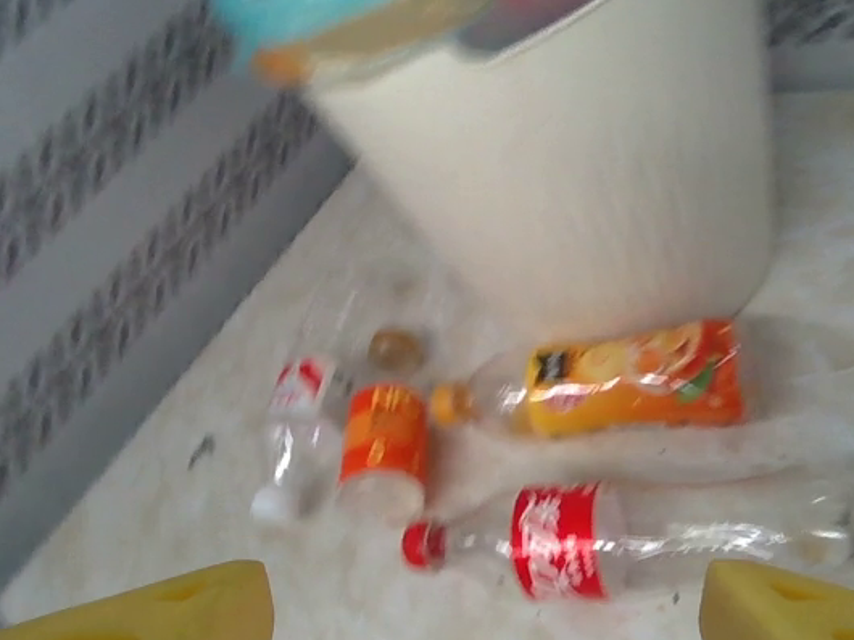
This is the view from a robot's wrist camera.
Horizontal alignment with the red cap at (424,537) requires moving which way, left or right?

left

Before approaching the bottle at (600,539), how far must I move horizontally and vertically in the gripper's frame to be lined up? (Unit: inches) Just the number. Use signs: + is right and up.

[2.3, -5.8]

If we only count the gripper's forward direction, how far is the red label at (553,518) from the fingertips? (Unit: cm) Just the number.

18.9

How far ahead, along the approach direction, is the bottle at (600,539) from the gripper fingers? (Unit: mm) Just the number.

173

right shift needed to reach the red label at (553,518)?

yes

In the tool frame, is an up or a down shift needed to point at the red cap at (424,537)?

down

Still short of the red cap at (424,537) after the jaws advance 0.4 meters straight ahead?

no

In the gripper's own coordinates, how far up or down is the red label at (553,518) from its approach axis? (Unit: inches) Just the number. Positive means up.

-5.8

